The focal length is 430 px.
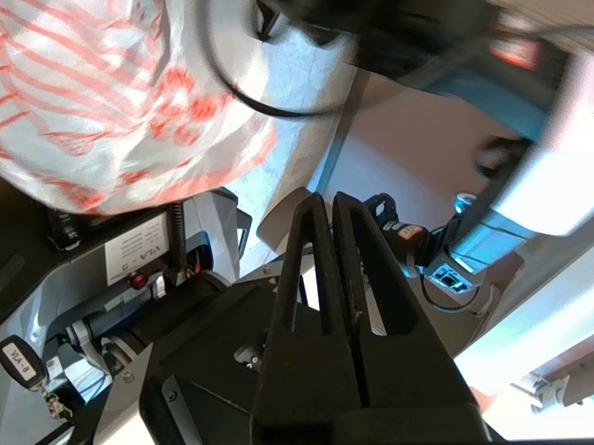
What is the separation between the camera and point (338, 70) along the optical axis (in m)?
1.409

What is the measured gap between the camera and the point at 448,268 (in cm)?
56.9

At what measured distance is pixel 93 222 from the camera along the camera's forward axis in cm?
50.5

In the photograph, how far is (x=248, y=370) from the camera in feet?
1.407

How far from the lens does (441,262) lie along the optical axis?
587 mm

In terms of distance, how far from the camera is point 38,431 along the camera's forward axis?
21.63 inches

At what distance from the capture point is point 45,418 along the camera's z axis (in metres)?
0.544
